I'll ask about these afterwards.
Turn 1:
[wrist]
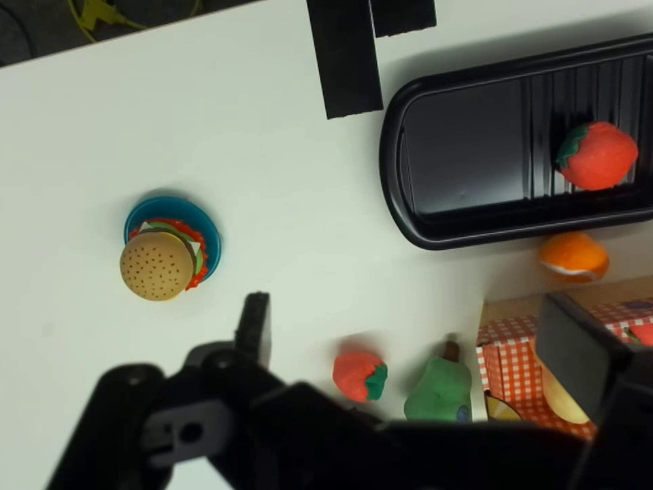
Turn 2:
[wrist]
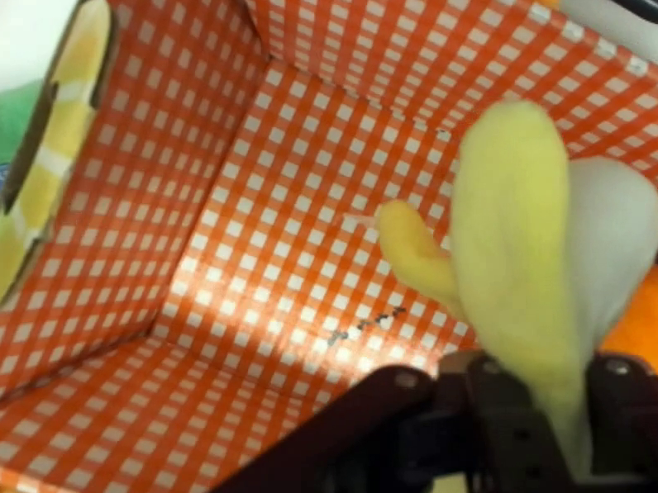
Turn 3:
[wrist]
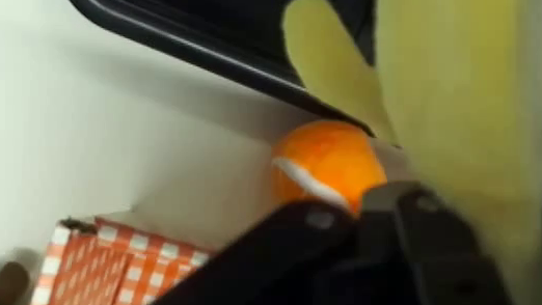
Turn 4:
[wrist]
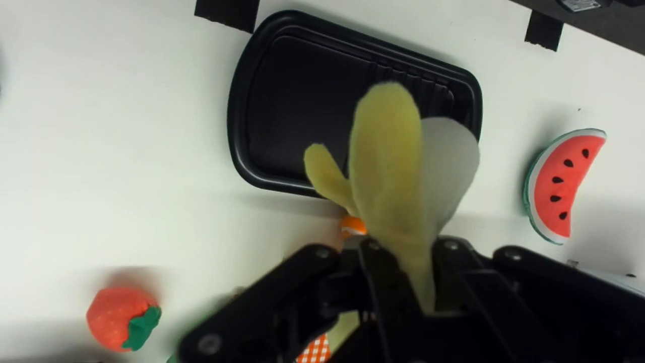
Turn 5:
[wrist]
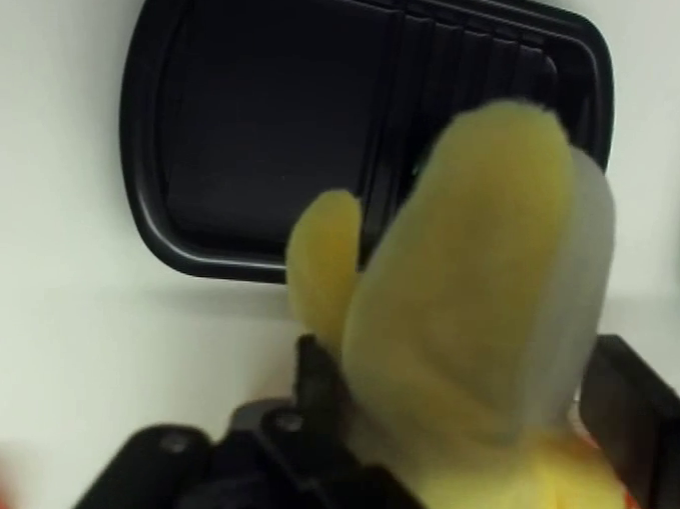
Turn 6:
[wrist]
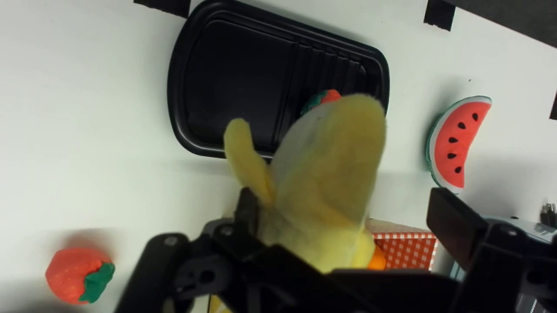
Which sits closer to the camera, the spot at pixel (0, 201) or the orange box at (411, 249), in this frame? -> It looks like the spot at pixel (0, 201) is nearer.
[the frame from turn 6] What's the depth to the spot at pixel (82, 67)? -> The camera is 29.2 centimetres from the spot at pixel (82, 67).
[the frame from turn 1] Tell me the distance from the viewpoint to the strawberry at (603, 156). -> That's 39.9 centimetres.
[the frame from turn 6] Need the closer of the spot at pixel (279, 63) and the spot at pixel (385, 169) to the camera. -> The spot at pixel (279, 63) is closer.
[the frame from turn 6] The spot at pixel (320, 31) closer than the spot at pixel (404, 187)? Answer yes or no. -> Yes.
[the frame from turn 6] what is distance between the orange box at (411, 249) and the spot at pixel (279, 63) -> ~28.5 centimetres
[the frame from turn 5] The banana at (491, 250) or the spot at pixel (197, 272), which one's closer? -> Pretty sure it's the banana at (491, 250).
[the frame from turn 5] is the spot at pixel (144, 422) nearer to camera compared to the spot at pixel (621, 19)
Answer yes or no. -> Yes.
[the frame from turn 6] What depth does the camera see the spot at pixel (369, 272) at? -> It's about 9.6 centimetres away.
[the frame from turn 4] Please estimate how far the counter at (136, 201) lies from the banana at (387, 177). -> Straight line: 27.5 centimetres.
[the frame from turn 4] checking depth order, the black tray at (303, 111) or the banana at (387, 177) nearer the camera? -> The banana.
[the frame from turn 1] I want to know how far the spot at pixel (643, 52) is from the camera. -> 38.5 centimetres.
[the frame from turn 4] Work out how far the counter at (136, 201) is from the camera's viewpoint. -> About 32.6 centimetres.
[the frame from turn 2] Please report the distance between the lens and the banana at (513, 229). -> Close to 11.8 centimetres.
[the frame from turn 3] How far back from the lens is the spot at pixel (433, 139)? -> Depth: 13.0 centimetres.
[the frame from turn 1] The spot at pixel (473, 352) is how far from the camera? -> 53.9 centimetres.
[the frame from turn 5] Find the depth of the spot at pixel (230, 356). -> That's 37.6 centimetres.
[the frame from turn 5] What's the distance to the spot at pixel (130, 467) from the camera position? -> 10.7 centimetres.
